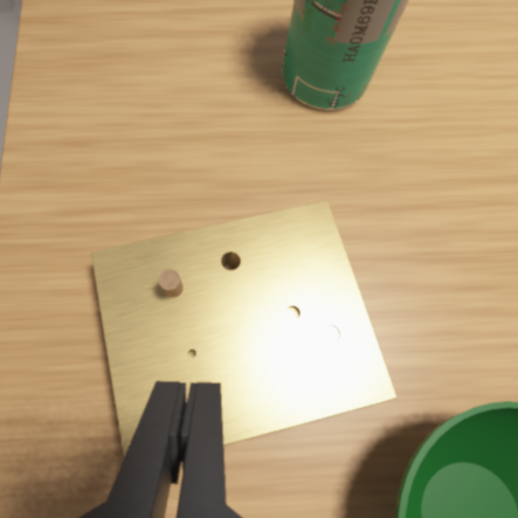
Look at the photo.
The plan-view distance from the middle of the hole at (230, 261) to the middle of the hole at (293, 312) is 0.046 m.
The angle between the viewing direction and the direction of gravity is 20 degrees.
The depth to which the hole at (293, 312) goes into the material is 0.007 m.
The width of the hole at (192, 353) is 0.005 m.
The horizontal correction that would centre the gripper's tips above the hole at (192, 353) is 0.026 m.
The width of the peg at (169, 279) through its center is 0.011 m.
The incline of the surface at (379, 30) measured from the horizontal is 89 degrees.
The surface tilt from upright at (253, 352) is 90 degrees.
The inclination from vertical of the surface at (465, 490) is 90 degrees.
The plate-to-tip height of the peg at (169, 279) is 0.017 m.
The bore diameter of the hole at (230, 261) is 0.012 m.
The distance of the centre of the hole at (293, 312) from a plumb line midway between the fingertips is 0.068 m.
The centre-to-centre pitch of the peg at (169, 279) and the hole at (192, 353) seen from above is 0.038 m.
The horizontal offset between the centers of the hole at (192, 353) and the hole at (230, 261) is 0.057 m.
